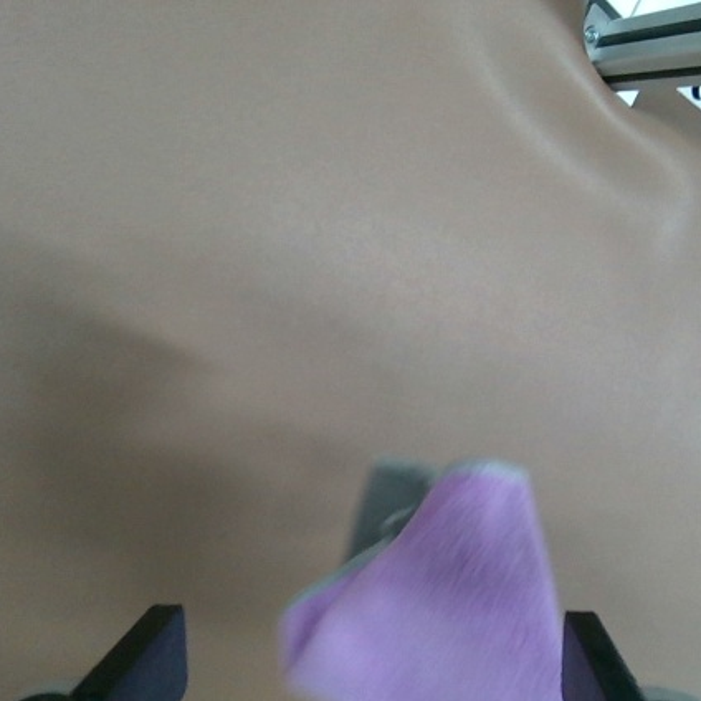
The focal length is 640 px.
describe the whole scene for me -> A folded or bunched purple cloth with a grayish-green edge sits at the bottom of the view, between two dark gripper fingers. Behind it is a smooth tan surface with soft shadows and a few wrinkles. Part of a metal frame shows in the top right corner.
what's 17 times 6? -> 17 times 6 is 102.
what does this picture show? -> A wrist or gripper camera view of a purple cloth between two dark fingers, against a plain tan surface.
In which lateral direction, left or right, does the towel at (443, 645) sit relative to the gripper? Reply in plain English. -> The answer is right.
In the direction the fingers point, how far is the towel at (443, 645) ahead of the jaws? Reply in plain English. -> 5.0 centimeters.
